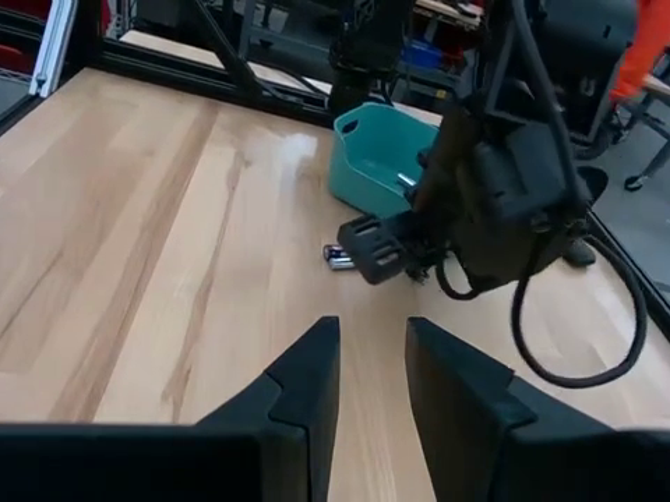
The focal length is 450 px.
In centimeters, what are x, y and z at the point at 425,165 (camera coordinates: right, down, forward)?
(7.1, -6.7, 35.5)

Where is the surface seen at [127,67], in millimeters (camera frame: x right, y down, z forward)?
(-279, -247, 603)

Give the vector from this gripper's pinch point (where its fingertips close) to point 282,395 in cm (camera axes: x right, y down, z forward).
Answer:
(-1.7, 0.2, -4.3)

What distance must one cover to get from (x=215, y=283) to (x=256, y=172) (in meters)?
0.19

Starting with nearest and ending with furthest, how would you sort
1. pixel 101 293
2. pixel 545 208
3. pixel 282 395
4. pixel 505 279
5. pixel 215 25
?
pixel 282 395 < pixel 545 208 < pixel 505 279 < pixel 101 293 < pixel 215 25

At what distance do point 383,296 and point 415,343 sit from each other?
12.78 inches

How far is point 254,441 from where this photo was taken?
3.4 cm

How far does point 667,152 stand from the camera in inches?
126.47

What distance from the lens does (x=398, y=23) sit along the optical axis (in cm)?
54.9

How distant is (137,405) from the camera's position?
276 millimetres

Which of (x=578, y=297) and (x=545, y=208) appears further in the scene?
(x=578, y=297)

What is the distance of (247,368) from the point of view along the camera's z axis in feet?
1.05

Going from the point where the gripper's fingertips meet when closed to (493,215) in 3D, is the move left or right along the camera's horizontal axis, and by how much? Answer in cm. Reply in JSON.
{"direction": "right", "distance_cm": 7.6}

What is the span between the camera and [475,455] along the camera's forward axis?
6.7 centimetres

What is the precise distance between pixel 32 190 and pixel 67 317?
0.503ft

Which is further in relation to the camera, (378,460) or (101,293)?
(101,293)

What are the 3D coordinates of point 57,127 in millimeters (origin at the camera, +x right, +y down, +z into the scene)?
(-295, -132, 476)

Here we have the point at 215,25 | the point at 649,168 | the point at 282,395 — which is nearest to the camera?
the point at 282,395

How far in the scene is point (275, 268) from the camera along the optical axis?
0.41 m

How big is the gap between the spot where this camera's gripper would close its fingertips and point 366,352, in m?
0.26

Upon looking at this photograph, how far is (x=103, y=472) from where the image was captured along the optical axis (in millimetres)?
35

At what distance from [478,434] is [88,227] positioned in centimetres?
38.8

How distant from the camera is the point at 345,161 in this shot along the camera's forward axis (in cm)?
49.2

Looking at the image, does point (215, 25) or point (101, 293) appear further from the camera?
point (215, 25)

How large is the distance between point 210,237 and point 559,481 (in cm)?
39.1

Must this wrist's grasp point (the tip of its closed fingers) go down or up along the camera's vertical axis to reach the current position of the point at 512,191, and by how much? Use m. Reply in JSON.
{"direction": "up", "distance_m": 0.051}

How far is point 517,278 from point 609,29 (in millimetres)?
145
